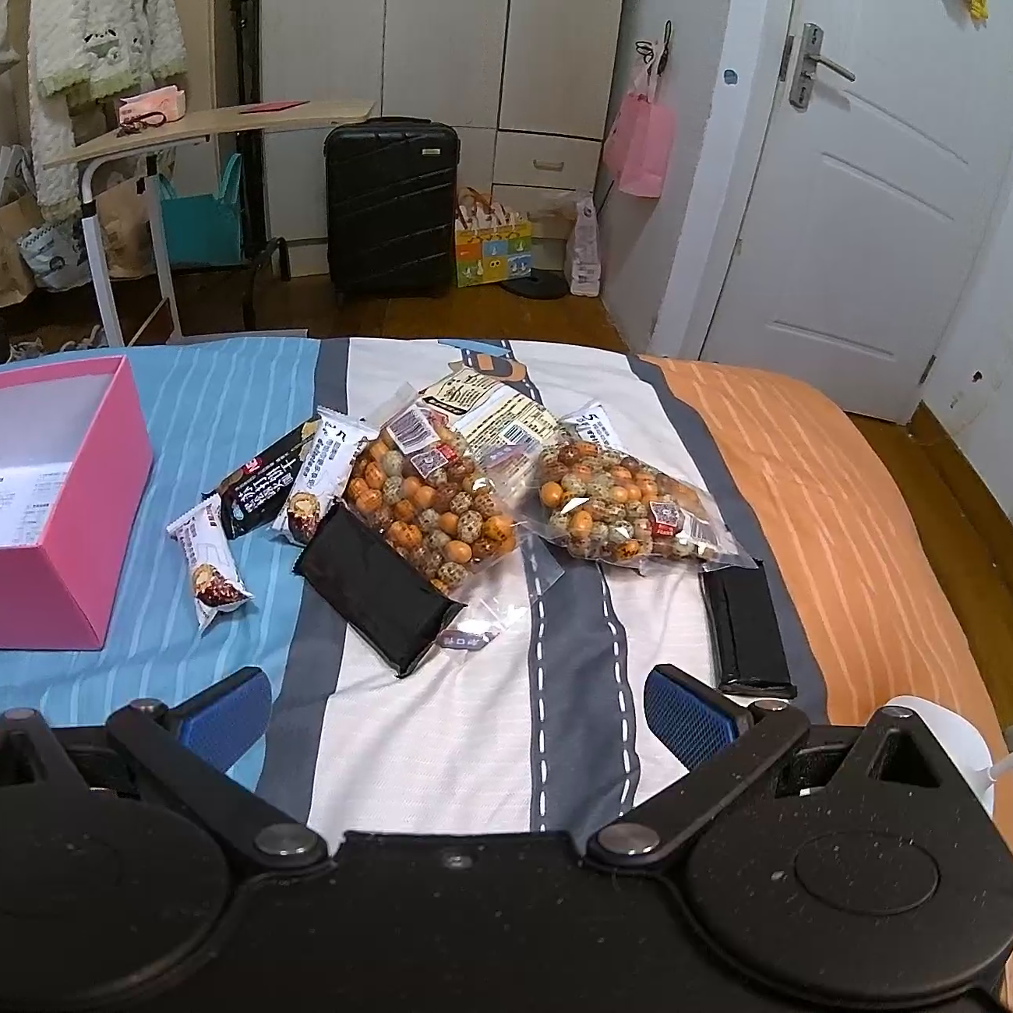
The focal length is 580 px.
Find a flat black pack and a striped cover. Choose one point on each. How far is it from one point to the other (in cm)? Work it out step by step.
Flat black pack: at (376, 593), depth ~ 35.6 cm
Striped cover: at (837, 484), depth ~ 47.6 cm
Difference across the image ~ 42.9 cm
Depth difference = 47.6 - 35.6 = 12.0 cm
Distance = sqrt(difference across the image**2 + depth difference**2) = sqrt(42.9**2 + 12.0**2) = 44.5 cm
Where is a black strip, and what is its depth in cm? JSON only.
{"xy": [747, 624], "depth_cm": 35.5}
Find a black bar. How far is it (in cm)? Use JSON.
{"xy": [263, 488], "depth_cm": 41.5}
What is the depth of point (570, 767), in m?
0.296
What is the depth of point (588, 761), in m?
0.297
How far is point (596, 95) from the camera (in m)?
1.356
